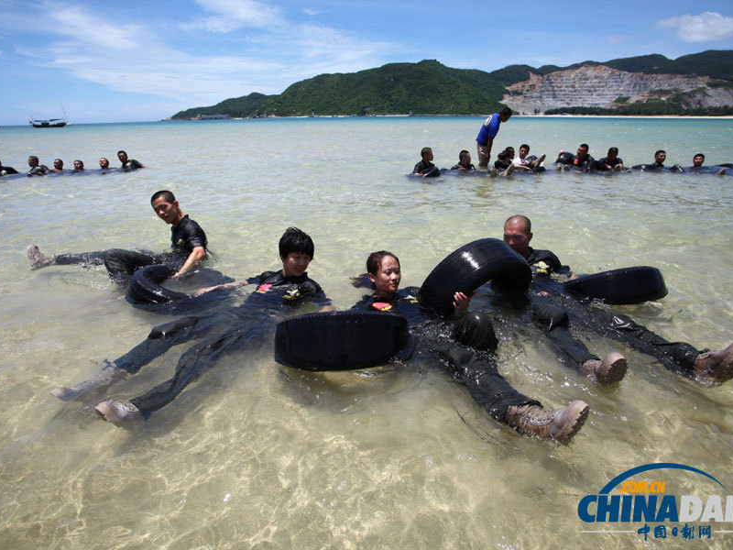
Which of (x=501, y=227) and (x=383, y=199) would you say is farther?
(x=383, y=199)

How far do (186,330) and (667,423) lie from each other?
13.4ft

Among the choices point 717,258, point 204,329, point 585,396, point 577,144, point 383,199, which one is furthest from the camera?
point 577,144

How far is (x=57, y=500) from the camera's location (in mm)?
2319

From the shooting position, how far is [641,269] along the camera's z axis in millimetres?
4193

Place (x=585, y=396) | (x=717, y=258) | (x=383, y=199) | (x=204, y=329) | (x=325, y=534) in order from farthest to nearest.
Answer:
(x=383, y=199)
(x=717, y=258)
(x=204, y=329)
(x=585, y=396)
(x=325, y=534)

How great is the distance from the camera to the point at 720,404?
9.80 feet

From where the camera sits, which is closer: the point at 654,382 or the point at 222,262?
the point at 654,382

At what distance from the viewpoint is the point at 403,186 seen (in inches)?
501

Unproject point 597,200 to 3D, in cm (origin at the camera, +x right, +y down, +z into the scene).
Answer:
(620, -200, 1058)

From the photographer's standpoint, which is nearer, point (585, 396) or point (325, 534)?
point (325, 534)

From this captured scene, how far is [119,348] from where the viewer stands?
400cm

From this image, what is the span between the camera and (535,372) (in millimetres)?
3507

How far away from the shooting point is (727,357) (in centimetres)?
297

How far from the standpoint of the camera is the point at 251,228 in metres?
8.39

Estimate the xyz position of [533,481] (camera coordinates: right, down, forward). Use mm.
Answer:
(999, 1234, 2363)

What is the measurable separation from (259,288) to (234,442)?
2179 millimetres

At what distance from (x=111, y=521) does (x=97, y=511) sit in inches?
4.6

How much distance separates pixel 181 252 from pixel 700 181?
1564 cm

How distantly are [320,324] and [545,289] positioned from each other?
296cm

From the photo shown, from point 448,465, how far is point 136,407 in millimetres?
2189

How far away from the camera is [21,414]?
10.00ft

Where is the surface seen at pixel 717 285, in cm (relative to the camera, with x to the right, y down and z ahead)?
(465, 14, 520)
